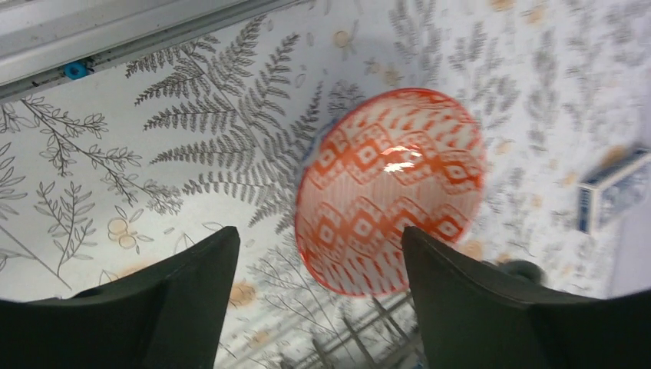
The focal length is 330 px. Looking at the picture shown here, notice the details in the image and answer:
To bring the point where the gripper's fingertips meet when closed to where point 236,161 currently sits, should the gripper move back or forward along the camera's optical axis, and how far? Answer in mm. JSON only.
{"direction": "forward", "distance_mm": 40}

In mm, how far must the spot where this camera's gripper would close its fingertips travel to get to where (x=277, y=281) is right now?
99

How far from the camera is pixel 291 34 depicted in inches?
6.94

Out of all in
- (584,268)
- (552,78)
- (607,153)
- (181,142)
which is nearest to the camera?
(181,142)

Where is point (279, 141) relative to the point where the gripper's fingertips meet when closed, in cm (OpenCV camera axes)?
(-2.6, -4.6, 4.5)

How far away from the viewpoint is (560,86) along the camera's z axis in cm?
27.5

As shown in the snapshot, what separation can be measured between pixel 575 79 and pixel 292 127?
256mm

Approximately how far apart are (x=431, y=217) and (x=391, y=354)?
179 millimetres

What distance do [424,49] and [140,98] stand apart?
169 mm

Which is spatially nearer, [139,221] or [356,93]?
[139,221]

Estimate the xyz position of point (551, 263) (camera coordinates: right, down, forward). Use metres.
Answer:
(0.260, 0.087, 0.378)

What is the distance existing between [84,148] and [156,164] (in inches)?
1.26

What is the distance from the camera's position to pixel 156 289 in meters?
0.077

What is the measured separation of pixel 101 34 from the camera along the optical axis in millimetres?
148

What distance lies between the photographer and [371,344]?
0.297m

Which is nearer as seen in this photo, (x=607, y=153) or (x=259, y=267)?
(x=259, y=267)

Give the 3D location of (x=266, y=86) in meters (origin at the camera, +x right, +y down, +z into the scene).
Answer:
(-0.033, -0.056, 0.180)

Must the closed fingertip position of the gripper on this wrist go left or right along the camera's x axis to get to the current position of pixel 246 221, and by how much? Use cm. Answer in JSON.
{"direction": "left", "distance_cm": 4.8}

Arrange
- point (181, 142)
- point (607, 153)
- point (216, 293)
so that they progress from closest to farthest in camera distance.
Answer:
point (216, 293), point (181, 142), point (607, 153)

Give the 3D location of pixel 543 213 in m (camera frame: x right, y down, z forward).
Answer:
(0.220, 0.026, 0.333)

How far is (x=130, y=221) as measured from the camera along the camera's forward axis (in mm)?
177

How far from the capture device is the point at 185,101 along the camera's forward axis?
0.167 m

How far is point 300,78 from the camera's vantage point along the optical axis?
18.6cm

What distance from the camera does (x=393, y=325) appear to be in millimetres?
300

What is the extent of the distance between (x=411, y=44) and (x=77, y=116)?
186 mm

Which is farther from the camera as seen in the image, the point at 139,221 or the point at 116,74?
the point at 139,221

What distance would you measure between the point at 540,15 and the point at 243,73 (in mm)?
222
